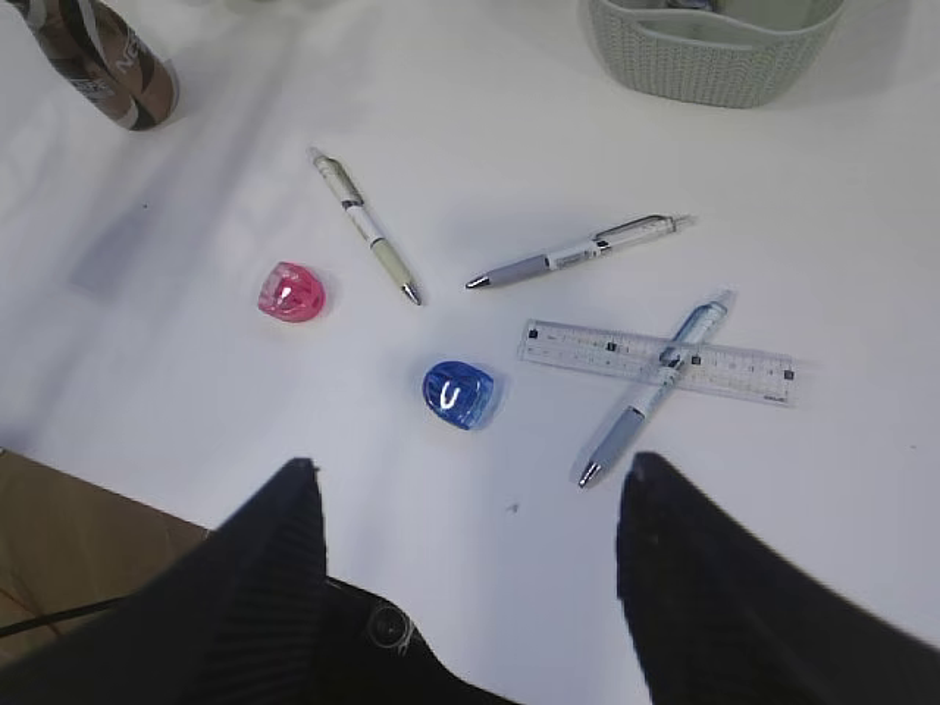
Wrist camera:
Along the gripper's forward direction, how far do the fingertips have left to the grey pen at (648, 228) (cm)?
Around 34.0 cm to go.

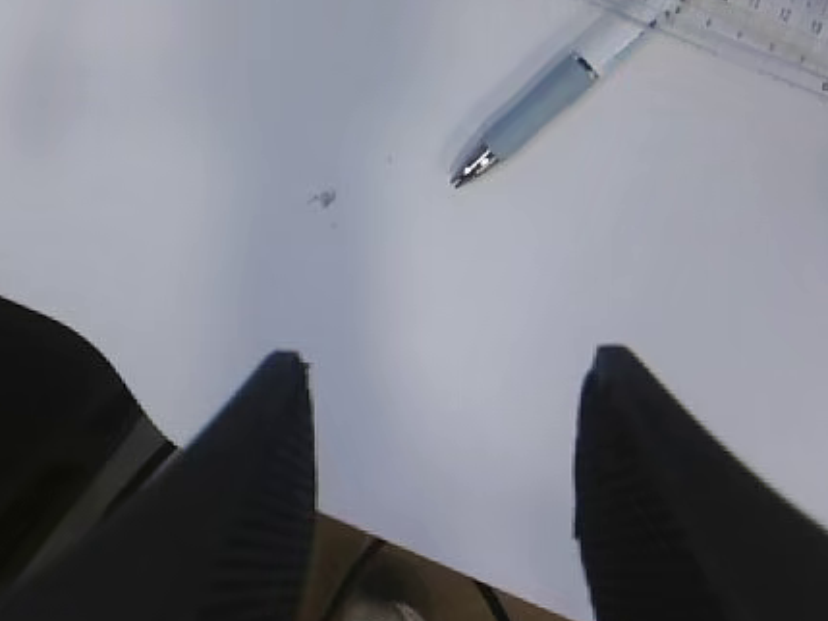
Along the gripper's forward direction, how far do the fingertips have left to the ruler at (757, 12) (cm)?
Around 18.0 cm to go.

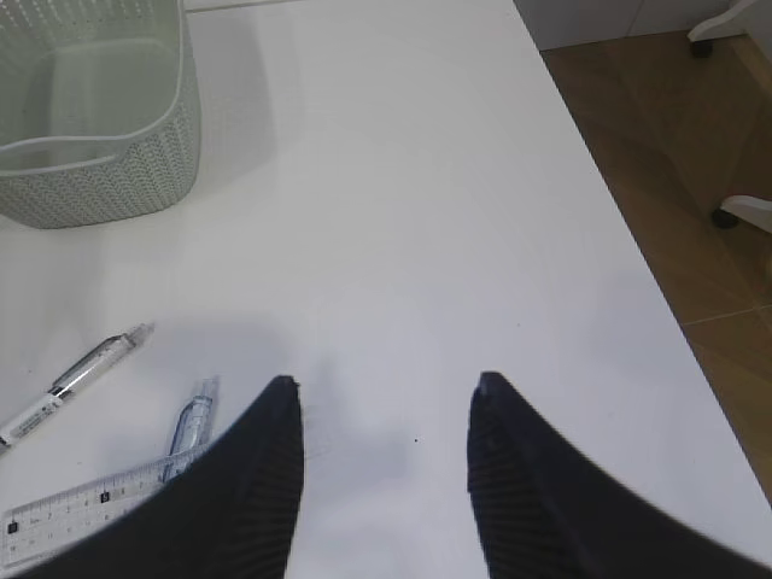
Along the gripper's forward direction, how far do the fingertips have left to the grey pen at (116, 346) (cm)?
Around 21.1 cm to go.

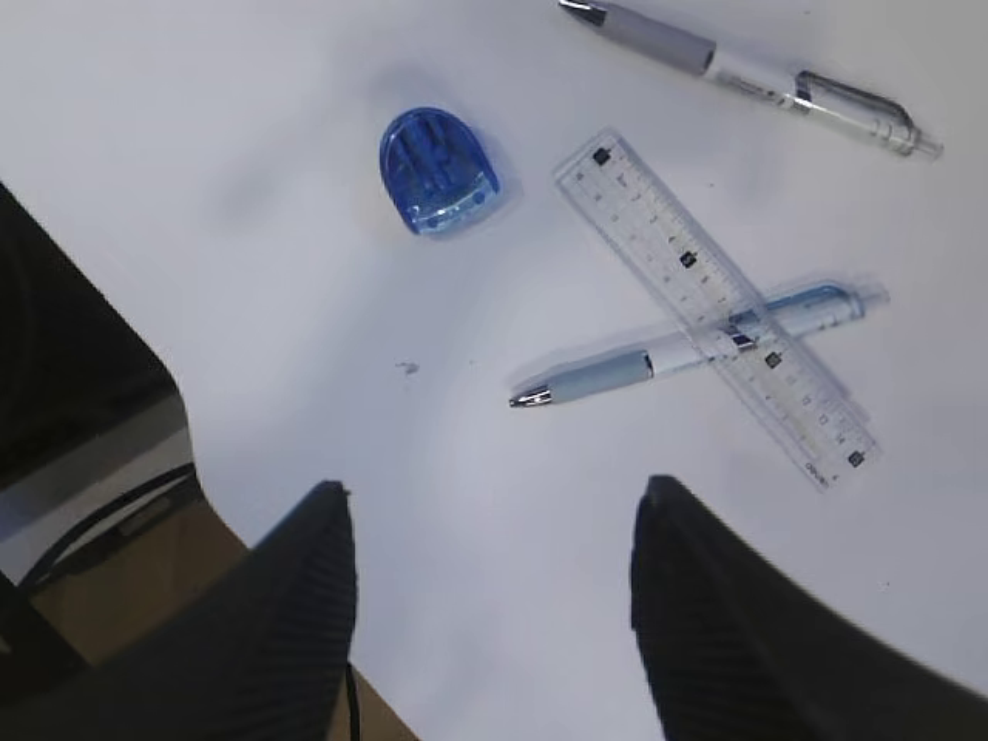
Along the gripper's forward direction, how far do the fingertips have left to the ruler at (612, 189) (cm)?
Around 17.7 cm to go.

